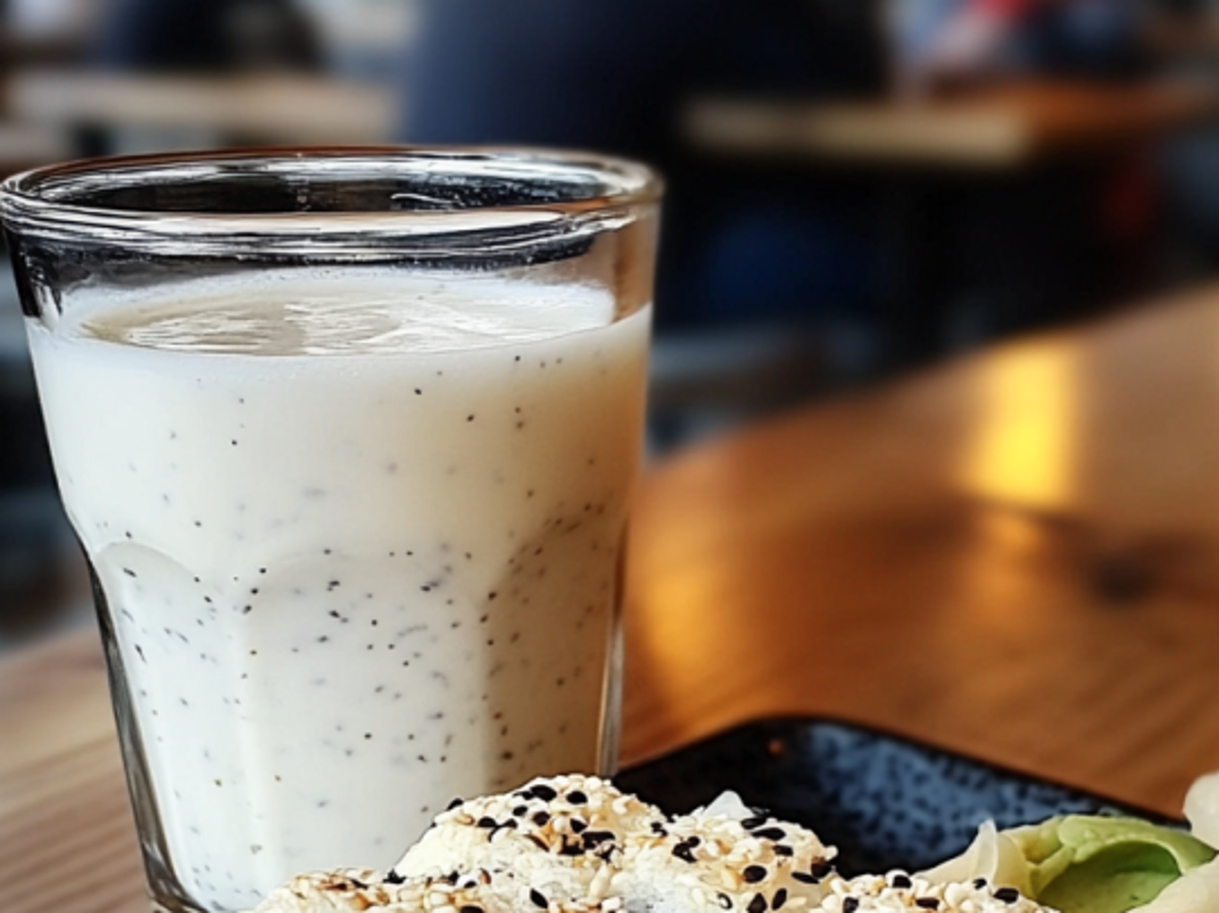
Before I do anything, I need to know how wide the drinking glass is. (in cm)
8.5

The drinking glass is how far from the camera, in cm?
35.4

